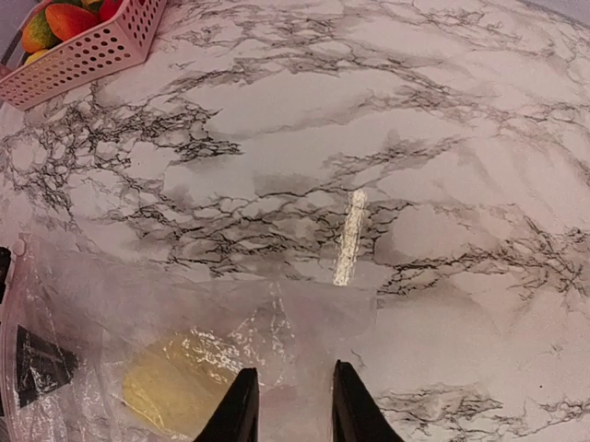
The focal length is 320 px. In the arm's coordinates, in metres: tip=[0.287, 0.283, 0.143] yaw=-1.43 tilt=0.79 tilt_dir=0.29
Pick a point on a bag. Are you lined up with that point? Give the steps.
Bag: pixel (122, 352)
Where the gripper would land if lowered straight down: (318, 345)
Error right in the picture ≈ -0.172 m
Error up in the picture ≈ -0.017 m
Picture right, in the arm's axes = (cos(yaw), sin(yaw)) = (cos(-1.43), sin(-1.43)) = (0.140, -0.990)
Picture up, in the arm's axes = (-sin(yaw), cos(yaw)) = (0.990, 0.140)
Move = error right × picture right + error up × picture up = -0.172 × (0.140, -0.990) + (-0.017) × (0.990, 0.140) = (-0.041, 0.168) m
Target = tip + move = (0.287, 0.283) + (-0.041, 0.168) = (0.246, 0.451) m
Length of the move = √((-0.041)² + 0.168²) = 0.173 m
Lined up (within 0.02 m)? 0.173 ≥ 0.02, so no
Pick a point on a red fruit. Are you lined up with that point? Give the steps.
Red fruit: pixel (68, 20)
Where the gripper would land if lowered straight down: (318, 345)
Error right in the picture ≈ -0.274 m
Error up in the picture ≈ 0.333 m
Picture right, in the arm's axes = (cos(yaw), sin(yaw)) = (cos(-1.43), sin(-1.43)) = (0.140, -0.990)
Picture up, in the arm's axes = (-sin(yaw), cos(yaw)) = (0.990, 0.140)
Move = error right × picture right + error up × picture up = -0.274 × (0.140, -0.990) + 0.333 × (0.990, 0.140) = (0.291, 0.318) m
Target = tip + move = (0.287, 0.283) + (0.291, 0.318) = (0.578, 0.601) m
Length of the move = √(0.291² + 0.318²) = 0.431 m
Lined up (within 0.02 m)? 0.431 ≥ 0.02, so no
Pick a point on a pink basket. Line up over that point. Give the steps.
Pink basket: pixel (115, 45)
Where the gripper would land if lowered straight down: (318, 345)
Error right in the picture ≈ -0.219 m
Error up in the picture ≈ 0.309 m
Picture right, in the arm's axes = (cos(yaw), sin(yaw)) = (cos(-1.43), sin(-1.43)) = (0.140, -0.990)
Picture up, in the arm's axes = (-sin(yaw), cos(yaw)) = (0.990, 0.140)
Move = error right × picture right + error up × picture up = -0.219 × (0.140, -0.990) + 0.309 × (0.990, 0.140) = (0.275, 0.260) m
Target = tip + move = (0.287, 0.283) + (0.275, 0.260) = (0.562, 0.543) m
Length of the move = √(0.275² + 0.260²) = 0.378 m
Lined up already (within 0.02 m)? 0.378 ≥ 0.02, so no
